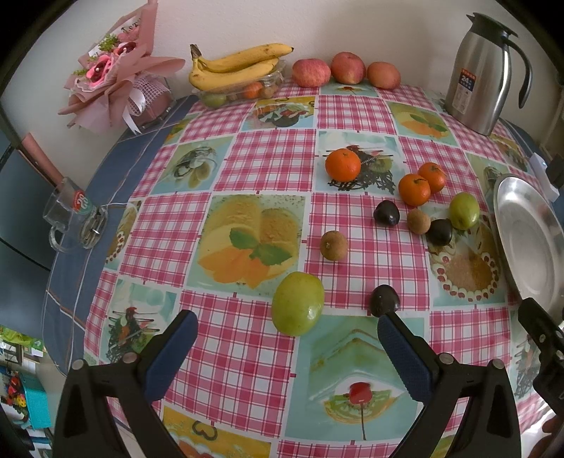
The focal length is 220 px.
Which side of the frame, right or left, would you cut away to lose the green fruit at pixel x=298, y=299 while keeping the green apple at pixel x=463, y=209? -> Left.
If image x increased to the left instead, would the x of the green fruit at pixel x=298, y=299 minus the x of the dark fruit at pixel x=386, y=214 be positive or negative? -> Positive.
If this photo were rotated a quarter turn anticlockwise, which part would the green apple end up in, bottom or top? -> Top.
